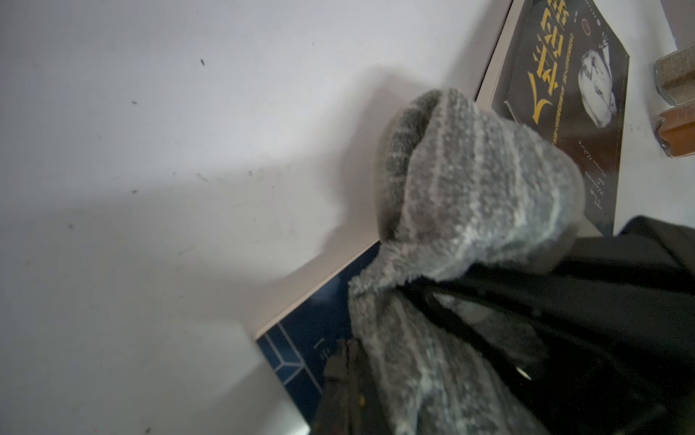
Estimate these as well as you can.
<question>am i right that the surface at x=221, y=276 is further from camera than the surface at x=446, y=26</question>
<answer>No.</answer>
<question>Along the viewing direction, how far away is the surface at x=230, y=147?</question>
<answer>10 cm.</answer>
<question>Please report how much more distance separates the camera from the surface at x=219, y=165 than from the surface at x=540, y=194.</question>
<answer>3 cm.</answer>
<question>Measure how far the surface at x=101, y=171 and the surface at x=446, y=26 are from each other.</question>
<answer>20 cm.</answer>
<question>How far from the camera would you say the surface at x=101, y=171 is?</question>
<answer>8 cm.</answer>
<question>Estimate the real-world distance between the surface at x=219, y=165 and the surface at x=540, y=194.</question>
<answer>11 cm.</answer>
